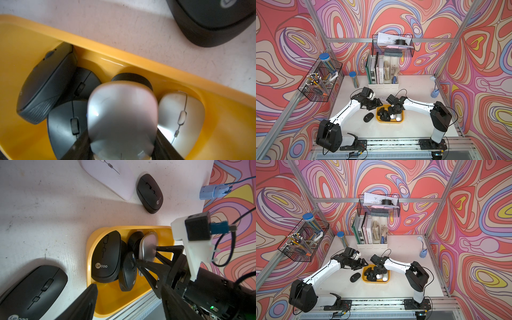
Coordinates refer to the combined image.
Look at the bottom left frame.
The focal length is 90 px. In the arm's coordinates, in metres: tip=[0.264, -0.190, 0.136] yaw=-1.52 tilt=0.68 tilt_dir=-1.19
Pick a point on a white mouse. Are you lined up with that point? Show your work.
White mouse: at (111, 178)
Going straight down, the gripper lands at: (101, 260)
Gap right in the picture ~ 0.043 m
Gap up in the picture ~ 0.134 m
Picture right, in the arm's axes = (cos(yaw), sin(yaw)) = (cos(-1.52), sin(-1.52)) = (0.051, -0.999)
Picture up, in the arm's axes = (-sin(yaw), cos(yaw)) = (0.999, 0.051)
Move = gap right * picture right + gap up * picture up = 0.043 * (0.051, -0.999) + 0.134 * (0.999, 0.051) = (0.136, -0.036) m
Target = tip + move = (0.264, -0.190) + (0.136, -0.036) = (0.400, -0.226) m
Length of the move = sqrt(0.136**2 + (-0.036)**2) = 0.141 m
Lined up (within 0.02 m)? 0.141 >= 0.02, so no
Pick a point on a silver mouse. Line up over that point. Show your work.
Silver mouse: at (148, 246)
Going straight down, the gripper lands at: (101, 260)
Gap right in the picture ~ 0.118 m
Gap up in the picture ~ 0.000 m
Picture right, in the arm's axes = (cos(yaw), sin(yaw)) = (cos(-1.52), sin(-1.52)) = (0.051, -0.999)
Picture up, in the arm's axes = (-sin(yaw), cos(yaw)) = (0.999, 0.051)
Move = gap right * picture right + gap up * picture up = 0.118 * (0.051, -0.999) + 0.000 * (0.999, 0.051) = (0.006, -0.118) m
Target = tip + move = (0.264, -0.190) + (0.006, -0.118) = (0.270, -0.308) m
Length of the move = sqrt(0.006**2 + (-0.118)**2) = 0.118 m
Lined up already (within 0.02 m)? 0.118 >= 0.02, so no
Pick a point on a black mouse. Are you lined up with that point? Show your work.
Black mouse: at (33, 293)
Going straight down, the gripper lands at: (101, 260)
Gap right in the picture ~ -0.093 m
Gap up in the picture ~ -0.028 m
Picture right, in the arm's axes = (cos(yaw), sin(yaw)) = (cos(-1.52), sin(-1.52)) = (0.051, -0.999)
Picture up, in the arm's axes = (-sin(yaw), cos(yaw)) = (0.999, 0.051)
Move = gap right * picture right + gap up * picture up = -0.093 * (0.051, -0.999) + (-0.028) * (0.999, 0.051) = (-0.033, 0.091) m
Target = tip + move = (0.264, -0.190) + (-0.033, 0.091) = (0.231, -0.099) m
Length of the move = sqrt((-0.033)**2 + 0.091**2) = 0.097 m
Lined up (within 0.02 m)? 0.097 >= 0.02, so no
